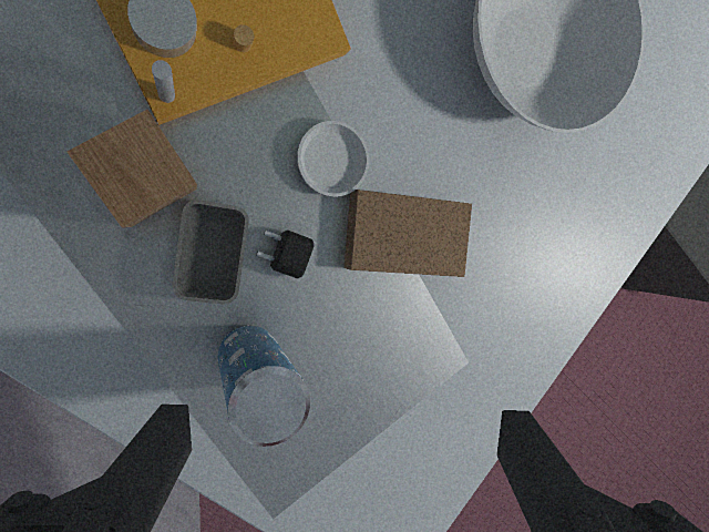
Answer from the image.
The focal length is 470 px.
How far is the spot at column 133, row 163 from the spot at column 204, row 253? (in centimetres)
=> roughly 10 cm
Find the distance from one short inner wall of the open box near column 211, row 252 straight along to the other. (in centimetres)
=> roughly 8 cm
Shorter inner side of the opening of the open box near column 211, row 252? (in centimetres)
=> roughly 5 cm
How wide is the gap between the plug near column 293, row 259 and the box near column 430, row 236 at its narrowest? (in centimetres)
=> roughly 4 cm
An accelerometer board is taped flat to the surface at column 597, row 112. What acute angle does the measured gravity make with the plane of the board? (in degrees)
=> roughly 23°
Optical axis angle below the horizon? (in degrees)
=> roughly 70°
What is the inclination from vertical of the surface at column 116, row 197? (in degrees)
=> roughly 90°
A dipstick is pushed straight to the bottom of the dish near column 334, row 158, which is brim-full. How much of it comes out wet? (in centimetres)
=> roughly 1 cm
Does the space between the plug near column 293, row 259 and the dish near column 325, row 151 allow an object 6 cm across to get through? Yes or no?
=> no
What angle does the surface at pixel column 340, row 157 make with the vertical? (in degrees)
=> roughly 90°
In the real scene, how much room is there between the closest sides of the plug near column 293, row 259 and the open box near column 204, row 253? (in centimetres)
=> roughly 1 cm
